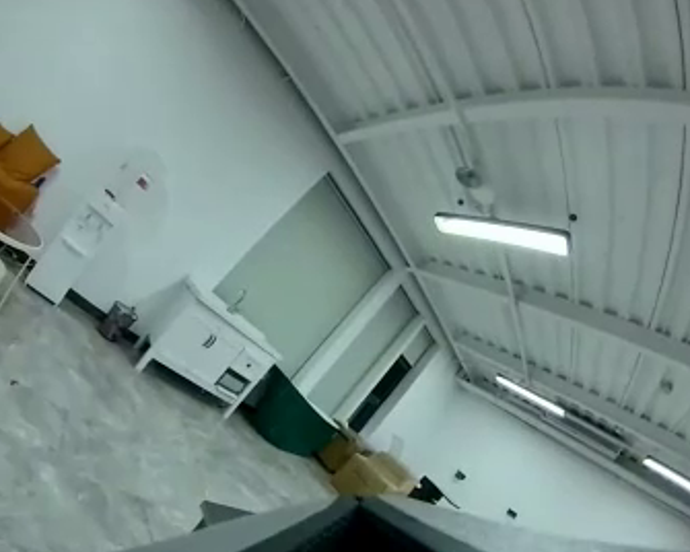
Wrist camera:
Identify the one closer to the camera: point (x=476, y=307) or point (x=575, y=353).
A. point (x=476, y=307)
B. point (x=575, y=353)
B. point (x=575, y=353)
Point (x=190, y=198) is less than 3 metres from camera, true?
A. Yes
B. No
A. Yes
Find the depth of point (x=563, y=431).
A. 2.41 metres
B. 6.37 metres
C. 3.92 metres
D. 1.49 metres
C. 3.92 metres
